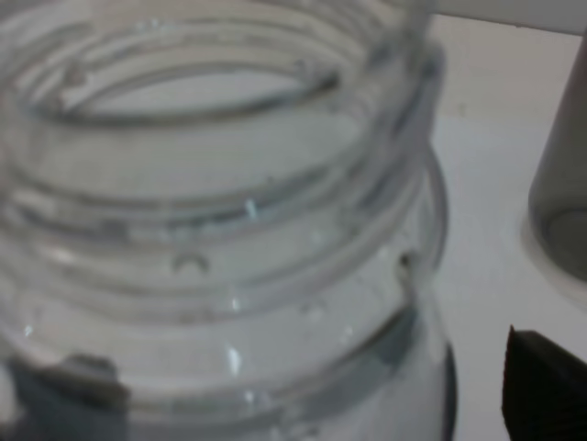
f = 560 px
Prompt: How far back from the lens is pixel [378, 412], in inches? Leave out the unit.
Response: 8.5

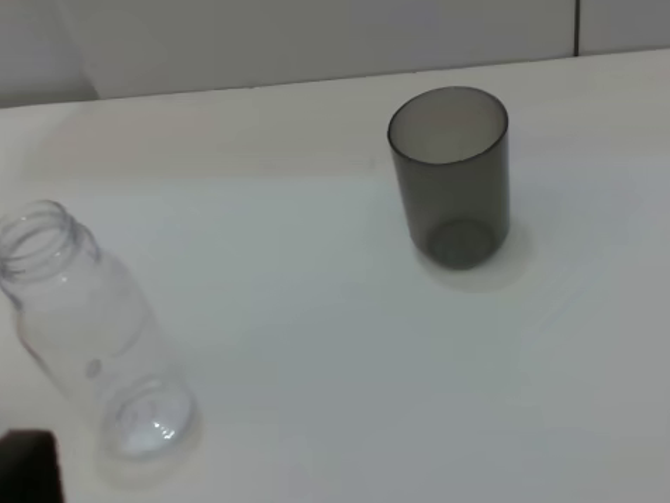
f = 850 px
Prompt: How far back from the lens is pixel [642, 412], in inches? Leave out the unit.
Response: 18.7

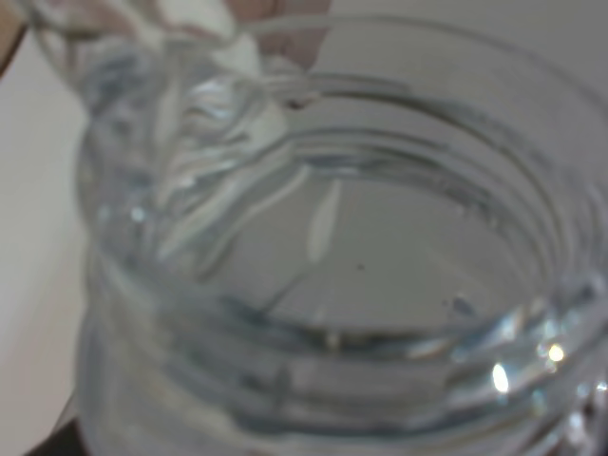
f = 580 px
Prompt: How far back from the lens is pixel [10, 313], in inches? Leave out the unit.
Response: 14.0

